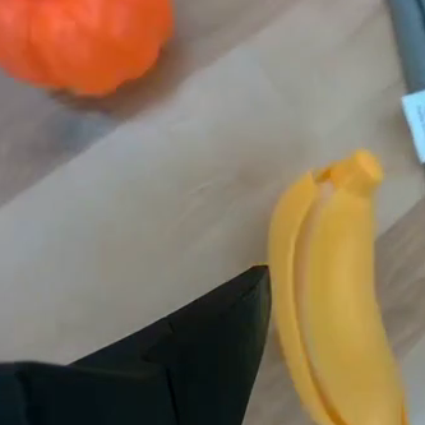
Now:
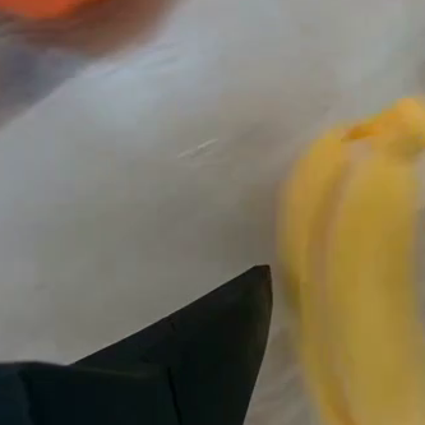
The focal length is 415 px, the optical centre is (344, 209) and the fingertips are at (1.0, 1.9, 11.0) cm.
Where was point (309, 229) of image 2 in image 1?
[292, 253]
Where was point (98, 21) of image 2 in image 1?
[128, 92]
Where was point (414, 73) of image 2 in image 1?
[371, 127]
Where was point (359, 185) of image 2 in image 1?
[329, 217]
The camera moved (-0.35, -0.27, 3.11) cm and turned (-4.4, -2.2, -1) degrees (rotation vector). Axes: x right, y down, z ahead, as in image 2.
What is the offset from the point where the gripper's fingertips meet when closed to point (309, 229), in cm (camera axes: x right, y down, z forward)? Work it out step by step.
Same point in image 1: (292, 253)
Lens distortion: small
Without the rotation = (292, 253) rotated by (4.4, 2.2, 1) degrees = (308, 220)
Parallax in y = 220 - 229 = -9 px, too small to triangulate
Depth by eye ≈ 9.9 cm
Right of the camera = (x - centre x) × depth / focal length = (309 - 344) × 9.9 / 415 = -0.8 cm
Down from the camera = (y - centre y) × depth / focal length = (229 - 209) × 9.9 / 415 = 0.5 cm
From the fingertips = (right, down, depth) - fingertips = (-0.8, 0.5, 9.9) - (1.0, 1.9, 11.0) = (-1.8, -1.4, -1.1) cm
If I closed now, would that point be between the fingertips? maybe
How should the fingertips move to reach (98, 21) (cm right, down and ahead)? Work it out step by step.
Same point in image 1: (128, 92)
Lens distortion: small
Without the rotation = (128, 92) rotated by (4.4, 2.2, 1) degrees = (145, 56)
Parallax in x = 145 - 98 = 47 px
Pixels from centre = 145 - 344 = -199 px
Depth = (focal length × move right - pixels from centre × move ahead) / parallax = (415 × (-0.35) - (-199) × 3.11) / 47 = (-145.25 - (-618.89)) / 47 = 473.64 / 47 = 10.1 cm
Right of the camera ≈ -6.1 cm
Down from the camera ≈ -4.7 cm
From the fingertips = (right, down, depth) - fingertips = (-6.1, -4.7, 10.1) - (1.0, 1.9, 11.0) = (-7.1, -6.6, -0.9) cm
If I closed now, would that point be between the fingertips? no
